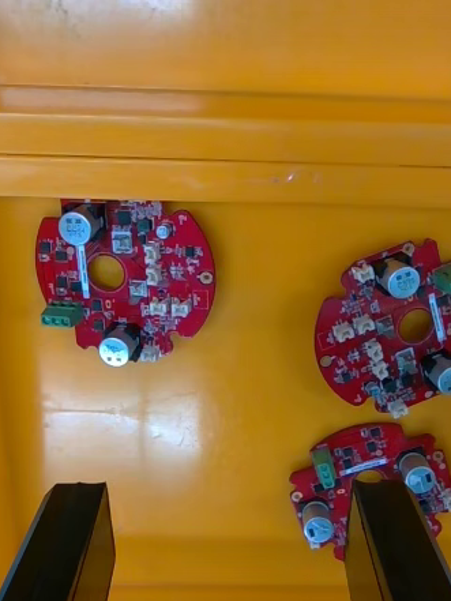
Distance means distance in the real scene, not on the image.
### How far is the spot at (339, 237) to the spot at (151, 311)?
around 10.0cm

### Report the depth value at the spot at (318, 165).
around 18.5cm

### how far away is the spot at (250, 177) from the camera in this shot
around 18.8cm

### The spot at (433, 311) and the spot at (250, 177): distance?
around 14.0cm

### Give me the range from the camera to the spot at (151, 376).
around 29.7cm

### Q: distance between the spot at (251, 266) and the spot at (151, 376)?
around 8.3cm

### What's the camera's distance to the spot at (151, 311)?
around 26.7cm

